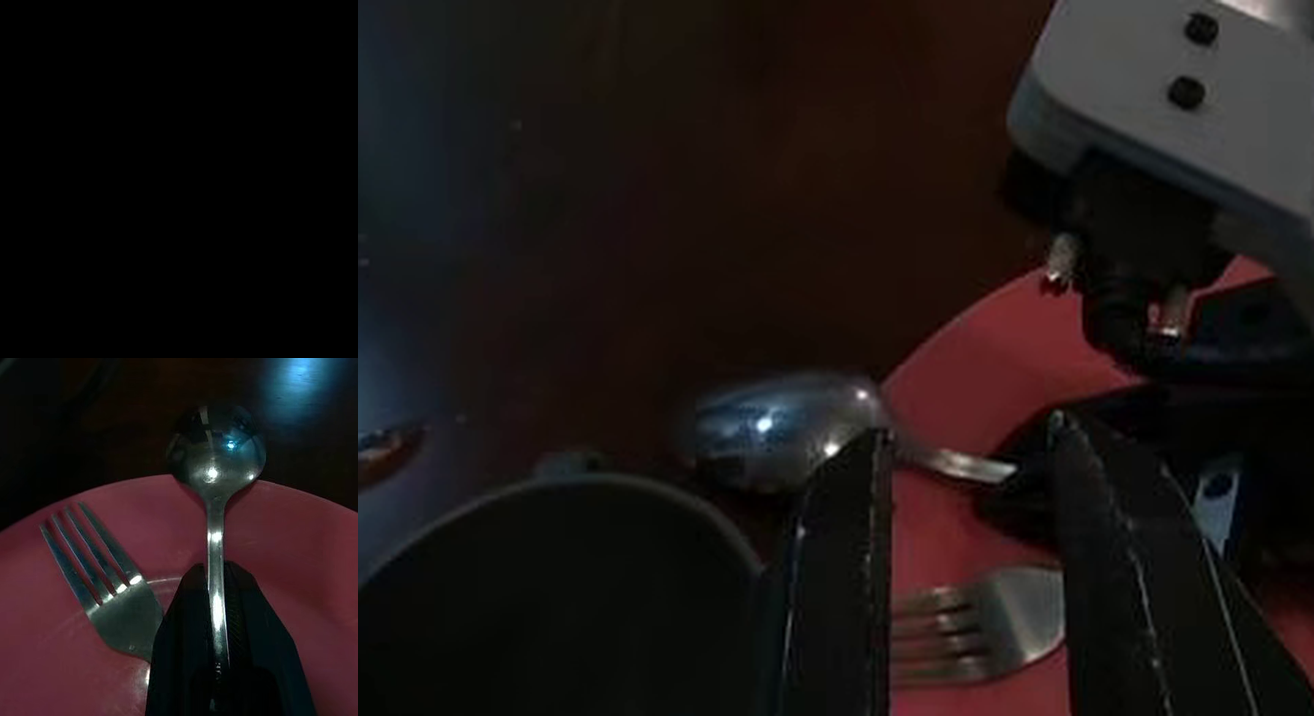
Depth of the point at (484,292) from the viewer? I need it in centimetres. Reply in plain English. Roughly 41.3 cm from the viewpoint.
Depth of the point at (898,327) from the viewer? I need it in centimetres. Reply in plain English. Roughly 36.3 cm from the viewpoint.
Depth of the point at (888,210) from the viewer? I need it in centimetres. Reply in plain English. Roughly 40.6 cm from the viewpoint.
